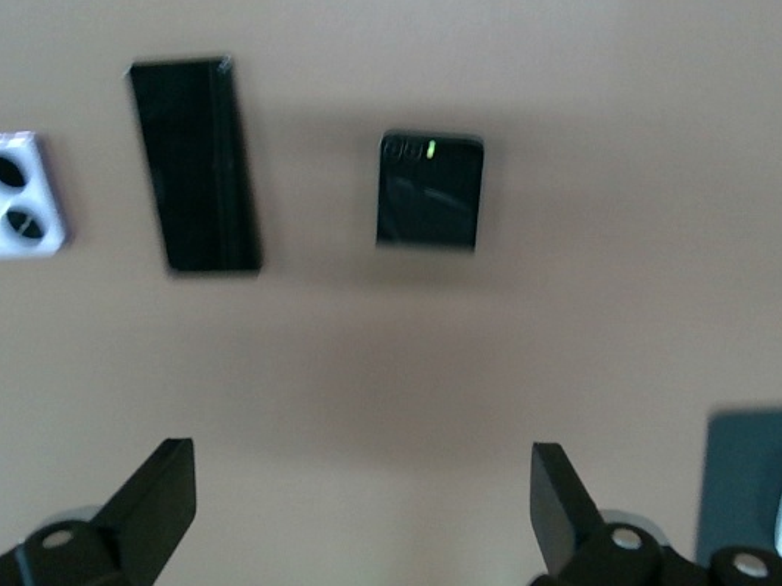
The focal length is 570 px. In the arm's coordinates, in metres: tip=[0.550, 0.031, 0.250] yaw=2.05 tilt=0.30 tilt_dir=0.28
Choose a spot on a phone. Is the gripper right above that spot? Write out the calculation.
Phone: pixel (430, 173)
Going straight down, the gripper lands at: (407, 192)
Gap right in the picture ≈ 0.016 m
Gap up in the picture ≈ 0.013 m
Picture right, in the arm's axes = (cos(yaw), sin(yaw)) = (cos(2.05), sin(2.05)) = (-0.461, 0.887)
Picture up, in the arm's axes = (-sin(yaw), cos(yaw)) = (-0.887, -0.461)
Move = gap right × picture right + gap up × picture up = 0.016 × (-0.461, 0.887) + 0.013 × (-0.887, -0.461) = (-0.019, 0.008) m
Goal = tip + move = (0.550, 0.031) + (-0.019, 0.008) = (0.531, 0.039) m
Length of the move = √((-0.019)² + 0.008²) = 0.021 m
Lined up (within 0.02 m)? 0.021 ≥ 0.02, so no
